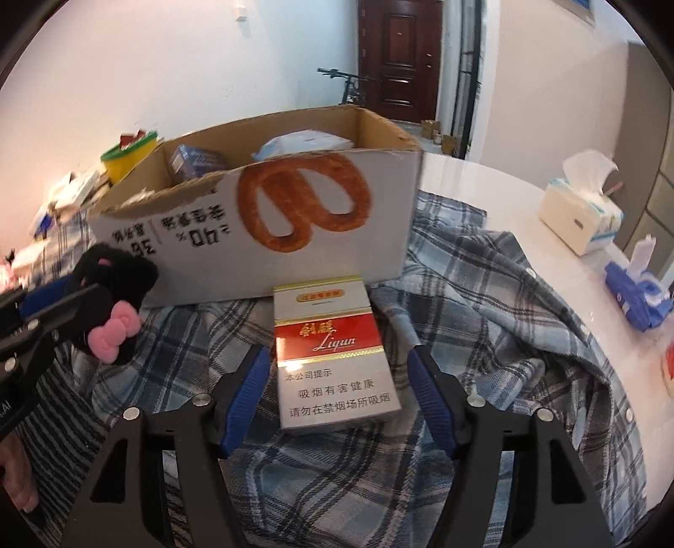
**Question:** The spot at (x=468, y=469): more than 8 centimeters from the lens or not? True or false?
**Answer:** False

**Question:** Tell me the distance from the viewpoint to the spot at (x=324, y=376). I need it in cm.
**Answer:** Approximately 11.8 centimeters.

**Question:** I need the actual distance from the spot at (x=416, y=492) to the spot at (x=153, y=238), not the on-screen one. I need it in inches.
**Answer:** Roughly 7.7 inches in a straight line.

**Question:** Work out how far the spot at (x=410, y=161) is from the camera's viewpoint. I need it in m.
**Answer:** 0.110 meters.

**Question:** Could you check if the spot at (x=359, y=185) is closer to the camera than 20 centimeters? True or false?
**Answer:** True

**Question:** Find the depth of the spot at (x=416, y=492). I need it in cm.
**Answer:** I'd say 8.4 centimeters.

